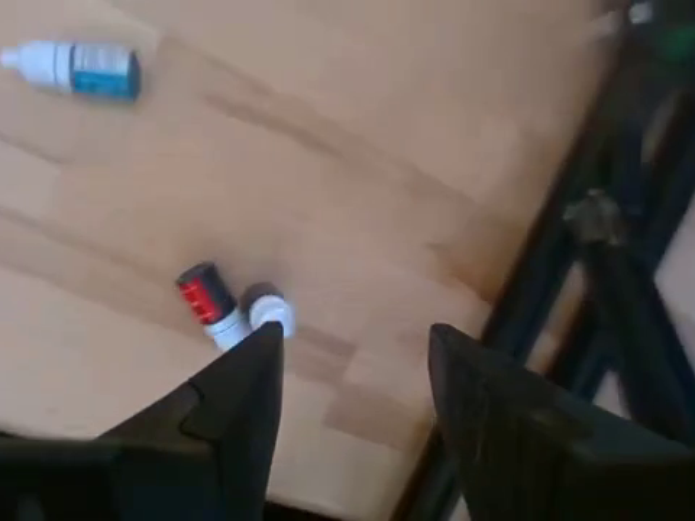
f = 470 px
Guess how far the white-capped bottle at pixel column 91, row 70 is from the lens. 7.0 in
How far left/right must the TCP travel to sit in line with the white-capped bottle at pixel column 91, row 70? 3.8 in to the left
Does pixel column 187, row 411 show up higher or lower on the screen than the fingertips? lower
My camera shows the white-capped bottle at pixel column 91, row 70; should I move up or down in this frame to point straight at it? up
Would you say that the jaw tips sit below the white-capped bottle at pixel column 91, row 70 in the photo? yes
